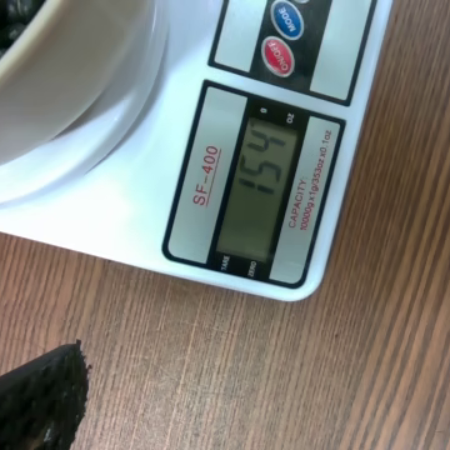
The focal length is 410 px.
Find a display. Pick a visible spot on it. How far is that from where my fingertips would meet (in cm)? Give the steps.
Where the fingertips would meet: at (280, 369), depth ≈ 9.5 cm
Display: at (271, 139), depth ≈ 15.3 cm
Ahead = object depth - fingertip depth = 15.3 - 9.5 = 5.8 cm
Right of the fingertips ≈ -0.4 cm
Down from the fingertips ≈ -6.6 cm
Straight-line distance = sqrt(ahead^2 + right^2 + down^2) = sqrt(5.8^2 + (-0.4)^2 + (-6.6)^2) = 8.8 cm
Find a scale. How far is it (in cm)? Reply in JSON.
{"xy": [185, 186], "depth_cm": 15.1}
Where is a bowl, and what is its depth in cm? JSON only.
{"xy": [46, 81], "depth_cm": 8.1}
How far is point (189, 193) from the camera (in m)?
0.151
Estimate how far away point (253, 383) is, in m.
0.175
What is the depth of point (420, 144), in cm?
17.1
